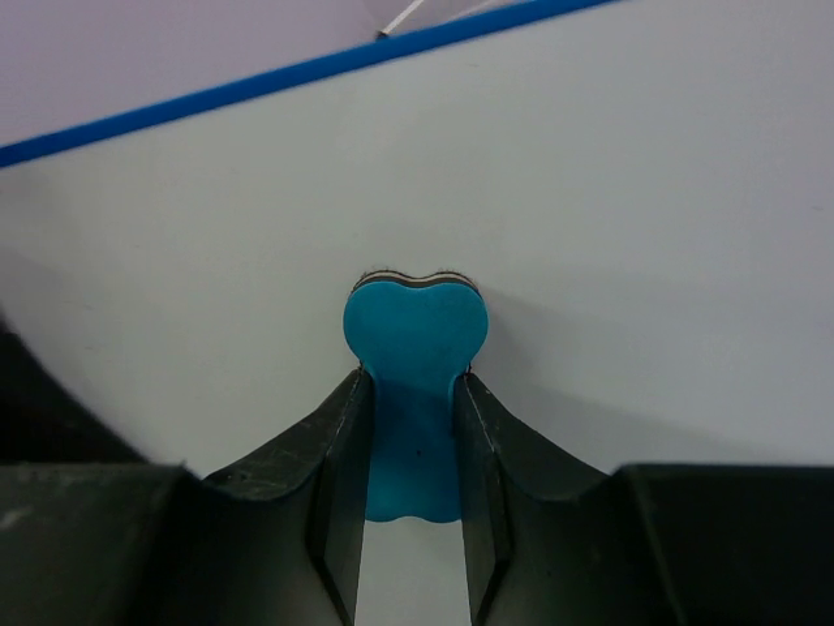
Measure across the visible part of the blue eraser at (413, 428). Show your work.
Real span ~ 6.7 cm
Opposite edges: (412, 513), (417, 279)
Span in the image = sqrt((417 - 412)**2 + (513 - 279)**2) = 234 px
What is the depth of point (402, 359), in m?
0.14
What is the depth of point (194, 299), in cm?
16.2
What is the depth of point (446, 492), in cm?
14.6
